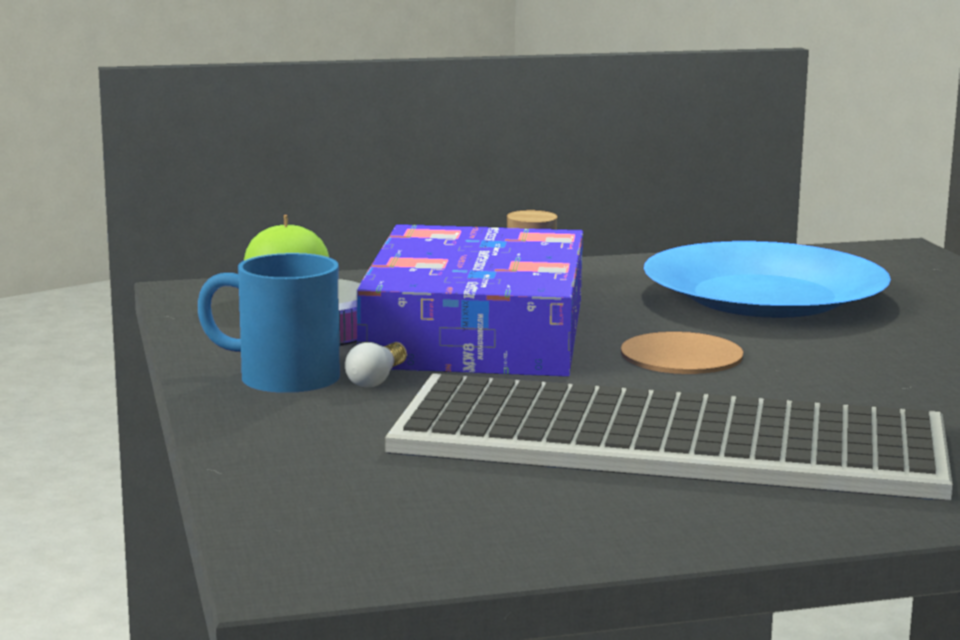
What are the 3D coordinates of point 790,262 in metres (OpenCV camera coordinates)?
(0.281, -0.052, 1.560)

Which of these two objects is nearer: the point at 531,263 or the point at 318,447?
the point at 318,447

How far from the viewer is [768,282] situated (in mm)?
1525

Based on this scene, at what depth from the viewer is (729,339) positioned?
137.6 cm

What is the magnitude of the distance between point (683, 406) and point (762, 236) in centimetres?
87.1

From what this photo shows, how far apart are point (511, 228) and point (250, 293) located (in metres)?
0.323

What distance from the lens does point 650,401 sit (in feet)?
3.873

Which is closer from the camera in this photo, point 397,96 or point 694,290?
point 694,290

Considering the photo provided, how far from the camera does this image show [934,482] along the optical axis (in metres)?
1.056

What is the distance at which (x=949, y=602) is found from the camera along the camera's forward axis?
1.763 metres

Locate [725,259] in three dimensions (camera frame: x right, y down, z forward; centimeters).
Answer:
(22.3, -5.5, 156.6)

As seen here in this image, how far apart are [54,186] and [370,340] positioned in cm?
368.1

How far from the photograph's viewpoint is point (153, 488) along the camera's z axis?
1908 mm

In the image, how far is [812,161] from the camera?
470.2cm

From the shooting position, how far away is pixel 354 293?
1.366m

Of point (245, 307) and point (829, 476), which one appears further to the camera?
point (245, 307)

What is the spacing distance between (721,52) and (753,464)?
941mm

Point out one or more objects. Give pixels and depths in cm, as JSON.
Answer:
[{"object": "keyboard", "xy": [678, 436], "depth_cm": 111.6}, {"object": "bulb", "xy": [373, 362], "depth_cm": 123.8}]
